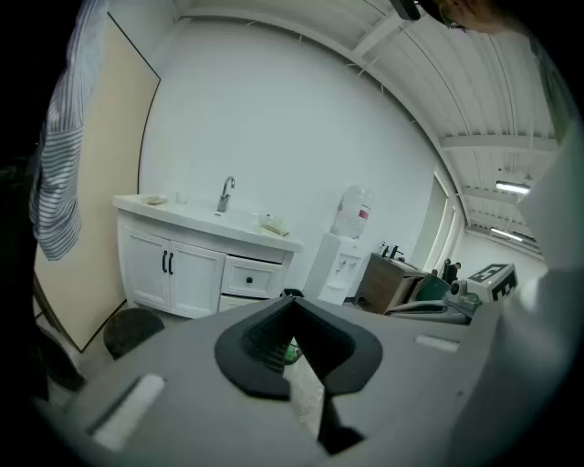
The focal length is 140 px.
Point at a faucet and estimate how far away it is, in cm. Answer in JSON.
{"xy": [224, 200], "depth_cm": 86.8}
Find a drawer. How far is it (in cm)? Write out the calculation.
Position in the image: (246, 277)
Edges: (224, 274), (281, 282)
Size in the image = √((281 - 224)² + (282 - 274)²) = 58 px
Actual size ≈ 30.4 cm
Distance from the camera = focal length · actual size / size in the image = 140 · 30.4 / 58 = 73.4 cm
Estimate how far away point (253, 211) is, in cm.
104.5
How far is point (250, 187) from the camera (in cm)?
99.4
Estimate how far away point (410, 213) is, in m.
1.63
